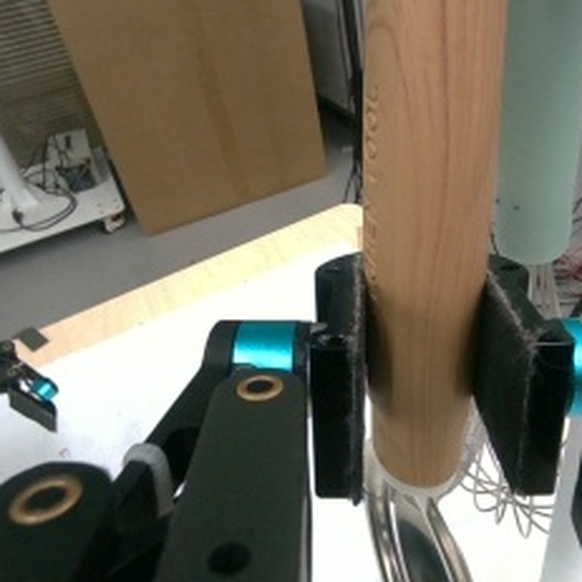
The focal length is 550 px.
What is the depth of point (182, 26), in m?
1.672
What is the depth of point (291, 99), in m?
1.971
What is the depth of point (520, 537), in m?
0.375
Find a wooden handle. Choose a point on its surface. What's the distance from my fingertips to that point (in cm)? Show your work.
Where the fingertips would meet: pixel (404, 310), depth ≈ 11.2 cm
Wooden handle: pixel (437, 16), depth ≈ 7.4 cm
Forward = object depth − fingertip depth = 7.4 − 11.2 = -3.8 cm
Right of the fingertips ≈ 0.2 cm
Down from the fingertips ≈ -4.2 cm
Total distance = √(forward² + right² + down²) = √((-3.8)² + 0.2² + (-4.2)²) = 5.7 cm
